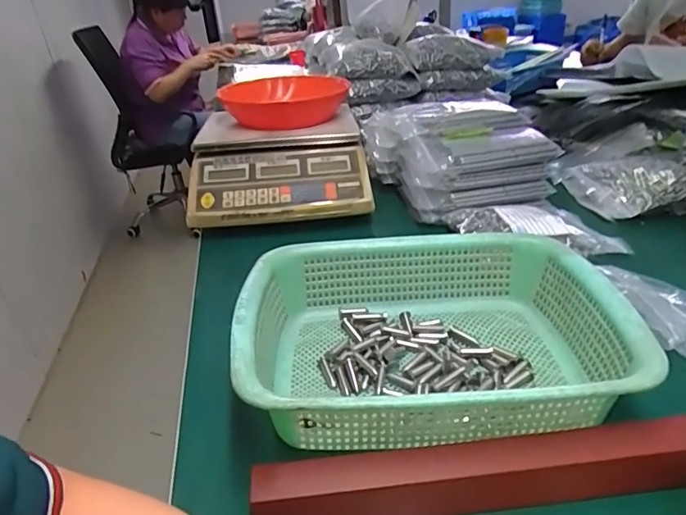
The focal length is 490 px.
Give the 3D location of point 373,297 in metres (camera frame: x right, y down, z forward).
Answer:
(0.031, 0.040, 0.502)

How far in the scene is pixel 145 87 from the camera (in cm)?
183.6

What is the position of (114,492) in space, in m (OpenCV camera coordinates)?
(-0.136, 0.139, 0.293)

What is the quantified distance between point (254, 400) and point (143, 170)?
6.670ft

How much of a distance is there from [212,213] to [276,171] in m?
0.111

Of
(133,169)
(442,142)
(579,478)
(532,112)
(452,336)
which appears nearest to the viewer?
(579,478)

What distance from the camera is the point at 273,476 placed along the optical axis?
308 millimetres

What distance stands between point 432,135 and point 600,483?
0.493 meters

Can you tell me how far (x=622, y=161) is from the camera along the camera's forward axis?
724 mm

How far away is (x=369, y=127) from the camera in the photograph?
2.622 ft

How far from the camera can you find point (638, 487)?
0.325 meters

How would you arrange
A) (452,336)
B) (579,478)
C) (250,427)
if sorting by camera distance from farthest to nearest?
(452,336)
(250,427)
(579,478)

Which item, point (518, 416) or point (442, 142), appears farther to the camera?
point (442, 142)

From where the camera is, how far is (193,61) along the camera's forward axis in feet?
6.197

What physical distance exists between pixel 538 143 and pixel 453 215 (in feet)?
0.481

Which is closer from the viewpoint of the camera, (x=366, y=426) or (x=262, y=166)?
(x=366, y=426)

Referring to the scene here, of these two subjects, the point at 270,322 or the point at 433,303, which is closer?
the point at 270,322

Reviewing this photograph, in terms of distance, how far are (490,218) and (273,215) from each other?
282 millimetres

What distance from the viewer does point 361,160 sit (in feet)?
2.348

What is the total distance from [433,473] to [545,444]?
7.8 centimetres

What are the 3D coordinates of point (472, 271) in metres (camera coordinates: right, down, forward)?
(0.130, 0.014, 0.495)

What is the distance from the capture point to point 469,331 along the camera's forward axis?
0.473 m

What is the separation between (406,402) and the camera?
0.301 metres
